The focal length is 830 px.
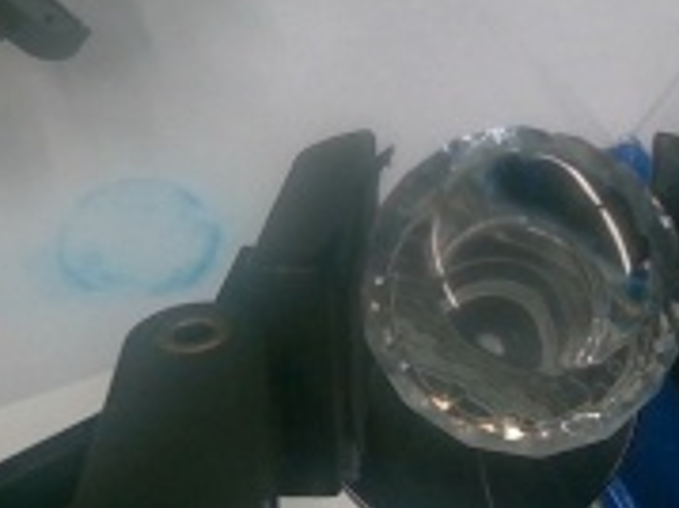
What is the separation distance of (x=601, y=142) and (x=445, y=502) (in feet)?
0.733

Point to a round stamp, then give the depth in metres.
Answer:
(521, 282), 0.085 metres

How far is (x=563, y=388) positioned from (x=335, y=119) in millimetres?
229

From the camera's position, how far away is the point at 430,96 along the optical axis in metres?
0.308

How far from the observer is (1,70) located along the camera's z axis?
12.05 inches

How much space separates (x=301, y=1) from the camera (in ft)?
1.096

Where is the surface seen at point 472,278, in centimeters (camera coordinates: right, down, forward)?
(1.4, 0.2, 8.5)

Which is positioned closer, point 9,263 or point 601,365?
point 601,365

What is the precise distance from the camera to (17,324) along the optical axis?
9.84 inches

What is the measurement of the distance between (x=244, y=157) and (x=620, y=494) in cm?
16.1

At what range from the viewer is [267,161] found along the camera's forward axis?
28.7 cm

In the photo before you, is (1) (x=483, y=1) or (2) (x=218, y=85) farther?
(1) (x=483, y=1)

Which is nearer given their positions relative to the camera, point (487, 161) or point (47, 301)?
point (487, 161)

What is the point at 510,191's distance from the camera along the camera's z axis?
8.5 centimetres

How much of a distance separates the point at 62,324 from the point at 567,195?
0.647ft

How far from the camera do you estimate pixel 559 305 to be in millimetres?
83

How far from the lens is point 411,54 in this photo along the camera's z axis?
32.0 centimetres

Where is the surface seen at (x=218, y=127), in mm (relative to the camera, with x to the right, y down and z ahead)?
(-42, -45, 295)
